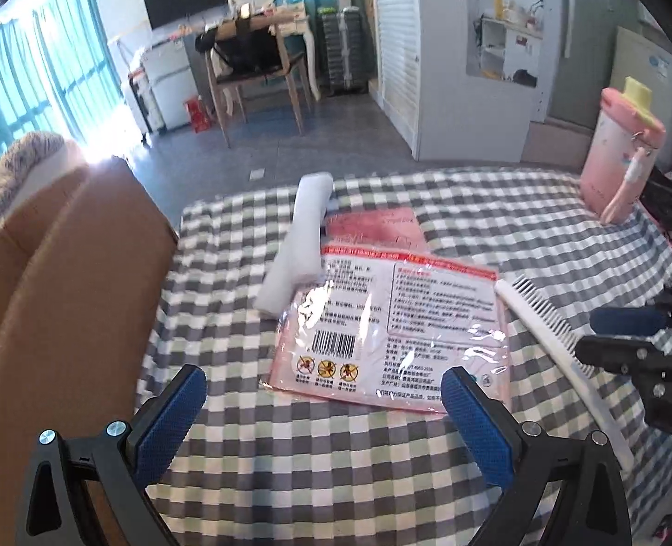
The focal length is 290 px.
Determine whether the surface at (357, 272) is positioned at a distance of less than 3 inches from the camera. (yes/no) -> No.
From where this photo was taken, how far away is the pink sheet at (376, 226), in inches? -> Close to 8 inches.
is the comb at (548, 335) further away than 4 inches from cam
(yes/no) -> Yes.
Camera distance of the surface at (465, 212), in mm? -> Approximately 216 millimetres.
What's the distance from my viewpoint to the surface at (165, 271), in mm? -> About 191 millimetres.
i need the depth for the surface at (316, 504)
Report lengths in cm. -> Around 10 centimetres.
